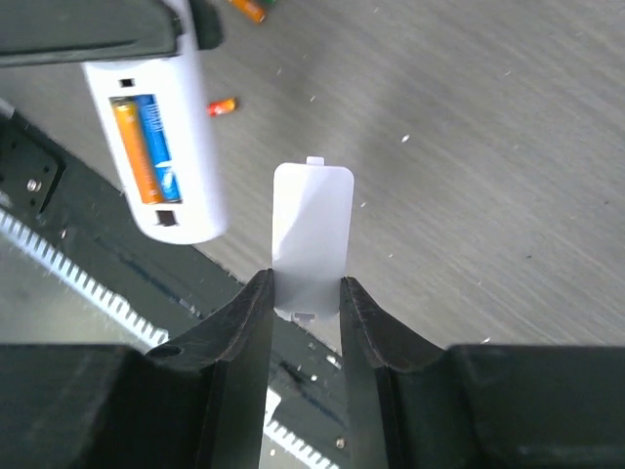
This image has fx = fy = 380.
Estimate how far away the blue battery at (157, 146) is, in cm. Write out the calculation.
Real span ≈ 4.3 cm
Edges: (144, 94), (172, 201)
Span in the image = √((172 - 144)² + (201 - 94)²) = 111 px
Depth = focal length × real span / span in the image = 380 × 4.3 / 111 = 14.7 cm
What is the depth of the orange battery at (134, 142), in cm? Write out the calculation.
Real span ≈ 4.2 cm
Edges: (122, 100), (152, 203)
Span in the image = √((152 - 122)² + (203 - 100)²) = 107 px
Depth = focal length × real span / span in the image = 380 × 4.2 / 107 = 14.9 cm
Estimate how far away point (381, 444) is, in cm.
6.5
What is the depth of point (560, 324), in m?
0.311
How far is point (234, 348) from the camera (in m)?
0.075
